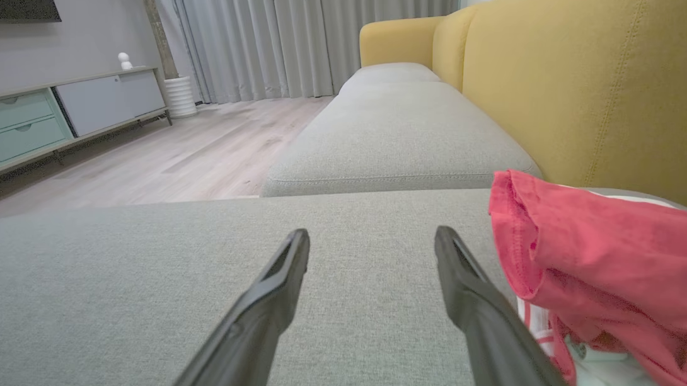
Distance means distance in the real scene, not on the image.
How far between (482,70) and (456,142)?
0.625 m

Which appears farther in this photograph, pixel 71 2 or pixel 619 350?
pixel 71 2

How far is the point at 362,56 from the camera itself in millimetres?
2663

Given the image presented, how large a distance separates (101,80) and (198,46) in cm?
158.1

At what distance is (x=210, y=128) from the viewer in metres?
2.633

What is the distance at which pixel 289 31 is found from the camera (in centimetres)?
336.1

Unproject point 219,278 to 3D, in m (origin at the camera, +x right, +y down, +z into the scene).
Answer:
(-0.107, 0.074, 0.273)

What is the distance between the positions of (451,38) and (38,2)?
254.5 cm

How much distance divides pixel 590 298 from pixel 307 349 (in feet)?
0.538

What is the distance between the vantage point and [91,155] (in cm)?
223.4

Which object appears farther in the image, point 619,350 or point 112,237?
point 112,237

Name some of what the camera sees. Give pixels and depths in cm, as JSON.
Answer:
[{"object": "garment", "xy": [625, 288], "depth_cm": 12.9}, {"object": "low cabinet", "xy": [58, 112], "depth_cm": 193.3}]

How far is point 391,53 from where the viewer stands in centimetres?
254.5

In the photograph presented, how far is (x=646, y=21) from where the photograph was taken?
15.01 inches

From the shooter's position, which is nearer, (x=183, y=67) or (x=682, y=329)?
(x=682, y=329)

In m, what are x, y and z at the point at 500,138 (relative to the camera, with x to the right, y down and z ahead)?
(0.333, -0.116, 0.645)

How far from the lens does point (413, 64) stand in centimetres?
229.4

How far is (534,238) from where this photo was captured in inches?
6.49
